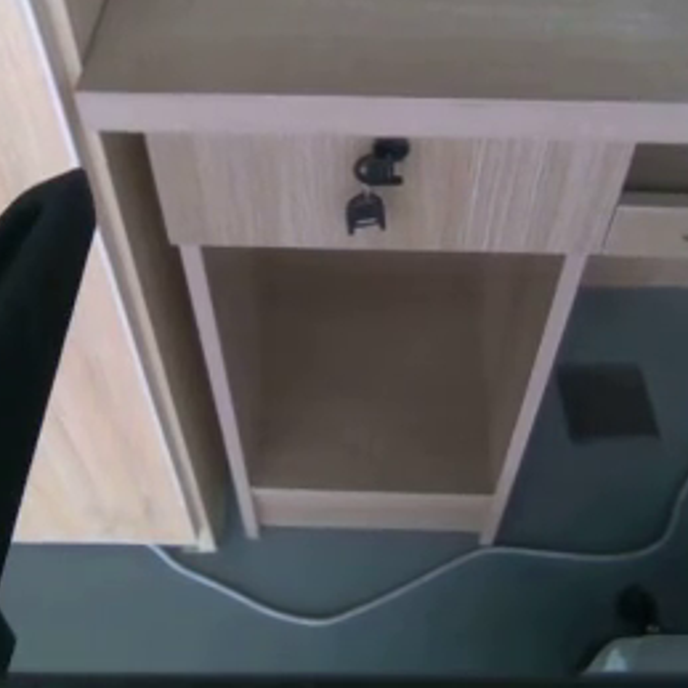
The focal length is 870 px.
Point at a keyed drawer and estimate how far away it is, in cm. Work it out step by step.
Position in the image: (253, 189)
Endpoints: (159, 189), (613, 197)
Apparent size = √((613 - 159)² + (197 - 189)²) = 454 px
Real size ≈ 29.0 cm
Distance from the camera = focal length · real size / apparent size = 870 · 29.0 / 454 = 55.6 cm
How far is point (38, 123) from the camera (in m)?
0.50
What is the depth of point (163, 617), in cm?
100.4
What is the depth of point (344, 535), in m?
1.06
